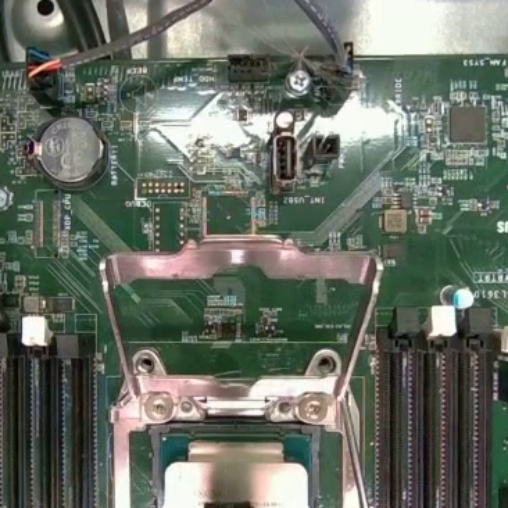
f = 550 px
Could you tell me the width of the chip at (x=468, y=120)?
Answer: about 1.1 centimetres
